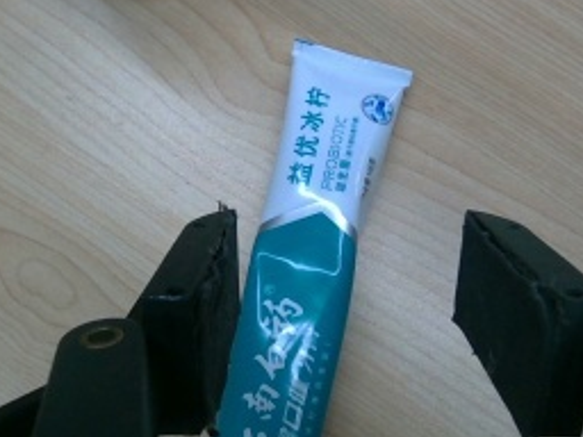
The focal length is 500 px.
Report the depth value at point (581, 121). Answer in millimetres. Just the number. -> 187
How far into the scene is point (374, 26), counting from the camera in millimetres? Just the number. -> 198
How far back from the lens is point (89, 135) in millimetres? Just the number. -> 191
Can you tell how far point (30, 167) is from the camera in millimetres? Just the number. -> 189
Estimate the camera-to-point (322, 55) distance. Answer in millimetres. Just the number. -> 184
